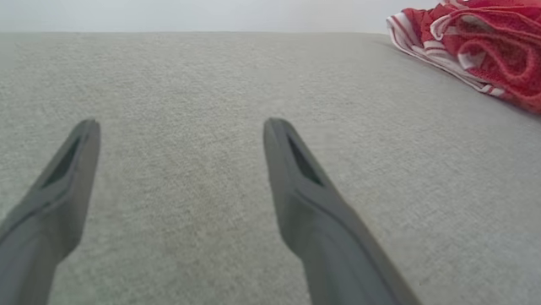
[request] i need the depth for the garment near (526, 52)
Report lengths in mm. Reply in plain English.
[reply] The garment near (526, 52) sits 391 mm from the camera.
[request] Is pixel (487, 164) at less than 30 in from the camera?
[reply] Yes.
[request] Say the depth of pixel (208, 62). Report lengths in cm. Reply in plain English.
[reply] The estimated depth of pixel (208, 62) from the camera is 27.5 cm.
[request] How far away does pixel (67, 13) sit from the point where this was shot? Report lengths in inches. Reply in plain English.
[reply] The z-distance from the camera to pixel (67, 13) is 15.4 in.
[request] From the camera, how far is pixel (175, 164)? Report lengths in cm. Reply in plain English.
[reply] Looking through the camera, pixel (175, 164) is about 16.2 cm away.
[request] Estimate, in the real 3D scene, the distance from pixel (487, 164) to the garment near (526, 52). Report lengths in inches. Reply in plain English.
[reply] The direct distance between pixel (487, 164) and the garment near (526, 52) works out to 6.8 in.
